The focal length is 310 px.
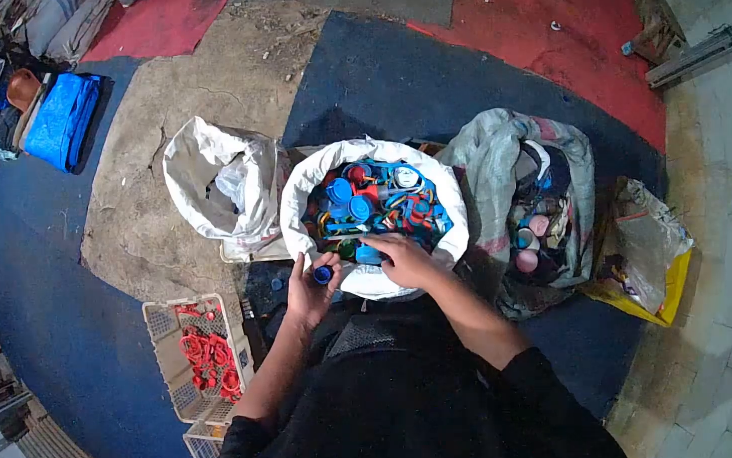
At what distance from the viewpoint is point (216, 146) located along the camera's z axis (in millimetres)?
701

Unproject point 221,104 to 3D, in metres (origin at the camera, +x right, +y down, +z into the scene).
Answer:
(-0.743, -0.652, 1.372)

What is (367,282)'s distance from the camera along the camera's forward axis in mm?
627

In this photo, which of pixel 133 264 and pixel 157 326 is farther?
pixel 133 264

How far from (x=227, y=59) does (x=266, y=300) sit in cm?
129.3

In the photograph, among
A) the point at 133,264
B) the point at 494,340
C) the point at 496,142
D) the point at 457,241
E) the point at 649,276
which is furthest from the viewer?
the point at 133,264

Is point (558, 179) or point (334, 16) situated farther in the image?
point (334, 16)

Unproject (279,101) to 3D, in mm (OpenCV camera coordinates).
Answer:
(-419, -630, 1376)

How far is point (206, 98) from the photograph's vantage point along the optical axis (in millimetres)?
1365

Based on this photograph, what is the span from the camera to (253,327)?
0.980m

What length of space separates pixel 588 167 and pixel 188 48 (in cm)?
198.4

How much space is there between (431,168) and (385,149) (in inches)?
4.08

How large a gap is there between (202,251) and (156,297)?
456 millimetres

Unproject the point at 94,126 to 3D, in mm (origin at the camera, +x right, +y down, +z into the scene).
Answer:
(-1720, -687, 1300)

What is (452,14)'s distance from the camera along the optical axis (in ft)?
4.702

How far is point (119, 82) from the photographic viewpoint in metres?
1.288

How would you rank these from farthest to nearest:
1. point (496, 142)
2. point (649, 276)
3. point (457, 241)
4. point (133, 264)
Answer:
1. point (133, 264)
2. point (649, 276)
3. point (496, 142)
4. point (457, 241)

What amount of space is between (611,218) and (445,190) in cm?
74.4

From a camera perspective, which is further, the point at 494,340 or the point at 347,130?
the point at 347,130

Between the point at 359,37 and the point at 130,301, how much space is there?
197.8cm

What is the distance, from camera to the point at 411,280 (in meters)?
0.551

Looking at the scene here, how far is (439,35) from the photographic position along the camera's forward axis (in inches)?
56.26

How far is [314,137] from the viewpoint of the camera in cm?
141.7
